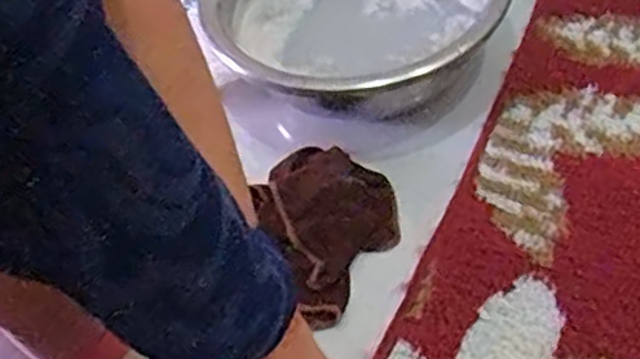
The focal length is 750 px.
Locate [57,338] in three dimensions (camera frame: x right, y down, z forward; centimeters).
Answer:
(-16.6, 10.2, 52.8)

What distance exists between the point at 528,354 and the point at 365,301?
13.2 centimetres

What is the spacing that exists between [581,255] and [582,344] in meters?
0.08

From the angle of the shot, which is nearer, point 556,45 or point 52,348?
point 52,348

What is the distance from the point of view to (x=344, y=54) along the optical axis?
705 millimetres

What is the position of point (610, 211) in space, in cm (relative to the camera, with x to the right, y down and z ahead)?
(24.0, 2.7, 59.2)

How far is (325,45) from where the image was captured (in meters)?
0.72

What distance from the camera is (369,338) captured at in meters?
0.57

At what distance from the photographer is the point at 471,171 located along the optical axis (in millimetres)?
642

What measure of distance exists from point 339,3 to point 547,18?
21.5cm

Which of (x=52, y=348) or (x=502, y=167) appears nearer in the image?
(x=52, y=348)

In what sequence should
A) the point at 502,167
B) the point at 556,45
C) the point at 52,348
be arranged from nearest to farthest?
the point at 52,348 < the point at 502,167 < the point at 556,45

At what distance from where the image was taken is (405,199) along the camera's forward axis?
641 millimetres

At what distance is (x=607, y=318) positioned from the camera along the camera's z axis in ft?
1.77

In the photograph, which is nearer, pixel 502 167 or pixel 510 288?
pixel 510 288

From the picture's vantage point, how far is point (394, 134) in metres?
0.69

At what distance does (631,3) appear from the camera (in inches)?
29.25

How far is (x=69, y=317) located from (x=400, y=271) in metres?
0.24

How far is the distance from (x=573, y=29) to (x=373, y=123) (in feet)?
0.76

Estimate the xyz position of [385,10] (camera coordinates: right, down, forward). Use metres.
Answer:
(0.067, -0.169, 0.741)

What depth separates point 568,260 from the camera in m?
0.57

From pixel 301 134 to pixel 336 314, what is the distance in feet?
0.59

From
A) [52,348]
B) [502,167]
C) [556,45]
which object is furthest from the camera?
[556,45]
